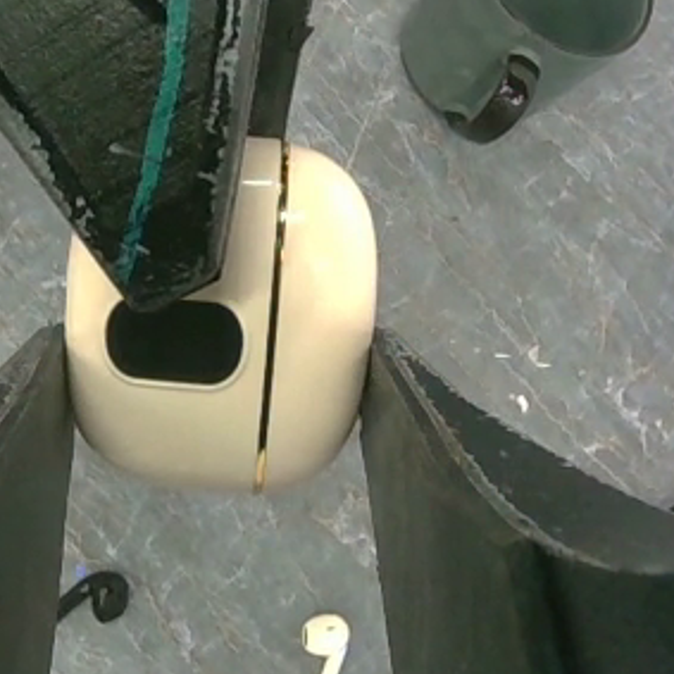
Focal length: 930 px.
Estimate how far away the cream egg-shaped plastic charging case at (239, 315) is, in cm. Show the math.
Physical size ≈ 4.3 cm
Edges: (67, 315), (372, 315)
Size in the image = 372 - 67 = 305 px
Depth = focal length · physical size / size in the image = 930 · 4.3 / 305 = 13.1 cm
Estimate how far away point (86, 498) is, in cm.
36.2
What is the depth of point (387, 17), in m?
0.483
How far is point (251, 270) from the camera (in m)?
0.126
